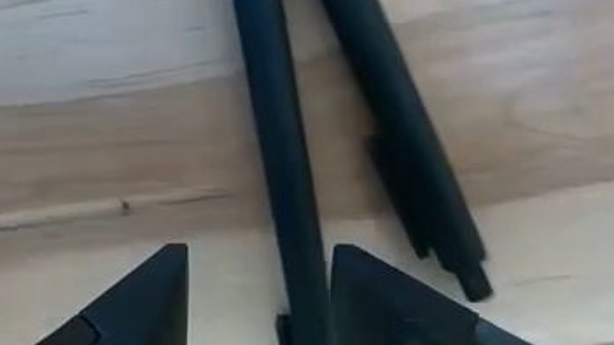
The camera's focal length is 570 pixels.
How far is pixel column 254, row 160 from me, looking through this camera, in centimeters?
12.4

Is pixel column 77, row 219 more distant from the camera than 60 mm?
yep

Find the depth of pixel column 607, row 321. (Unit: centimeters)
14.1

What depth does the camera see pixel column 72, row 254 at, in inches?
4.9

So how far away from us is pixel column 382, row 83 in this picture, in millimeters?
117

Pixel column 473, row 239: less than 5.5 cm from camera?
nope

